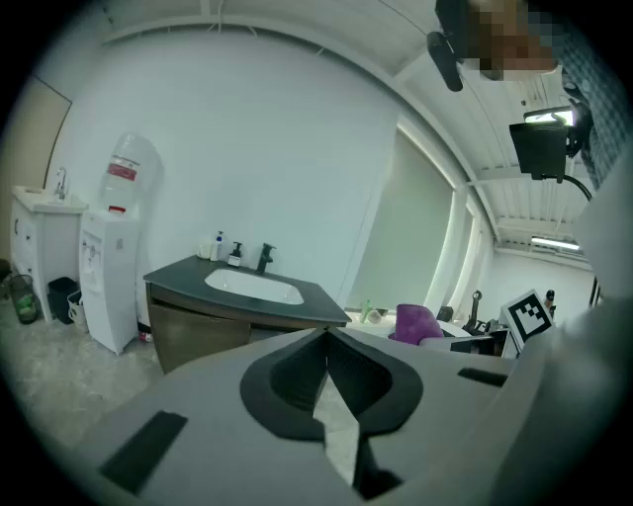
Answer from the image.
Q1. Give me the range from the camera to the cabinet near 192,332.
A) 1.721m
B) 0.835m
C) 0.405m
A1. C)

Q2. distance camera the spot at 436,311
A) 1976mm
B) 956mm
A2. A)

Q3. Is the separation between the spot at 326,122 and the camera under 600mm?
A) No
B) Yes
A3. A)

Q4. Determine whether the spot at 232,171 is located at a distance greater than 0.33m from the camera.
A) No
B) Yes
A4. B)

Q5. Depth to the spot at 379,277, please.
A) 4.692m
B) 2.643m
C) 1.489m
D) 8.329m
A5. C)

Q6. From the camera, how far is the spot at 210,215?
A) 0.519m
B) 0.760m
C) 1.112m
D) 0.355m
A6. B)

